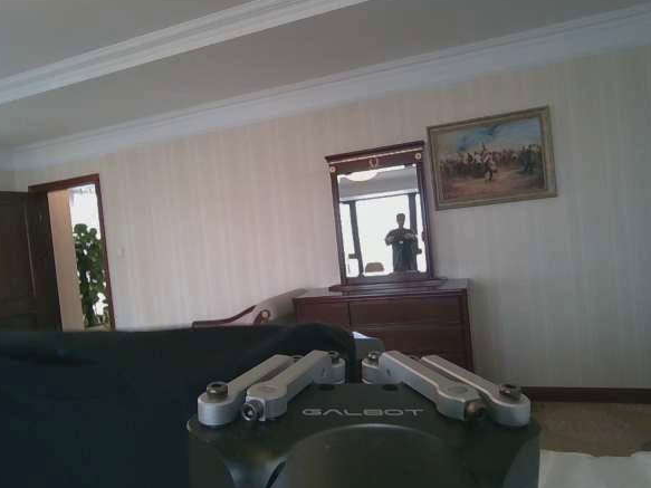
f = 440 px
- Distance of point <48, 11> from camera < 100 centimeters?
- No
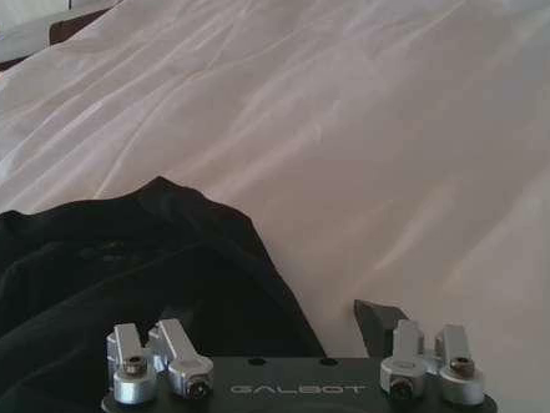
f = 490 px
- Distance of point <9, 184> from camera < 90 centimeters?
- Yes
